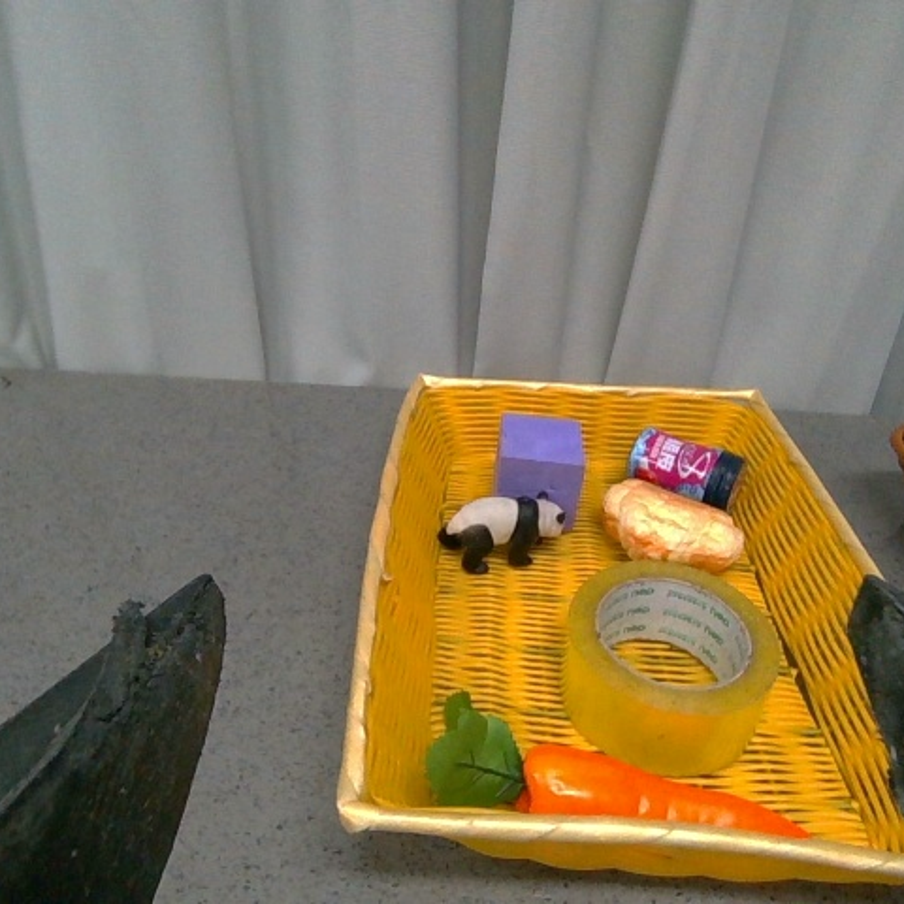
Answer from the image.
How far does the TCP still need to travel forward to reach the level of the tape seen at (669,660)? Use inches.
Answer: approximately 10.1 inches
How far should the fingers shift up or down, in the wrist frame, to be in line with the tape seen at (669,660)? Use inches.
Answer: 10.5 inches down
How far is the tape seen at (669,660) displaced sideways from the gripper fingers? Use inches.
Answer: 4.6 inches to the right
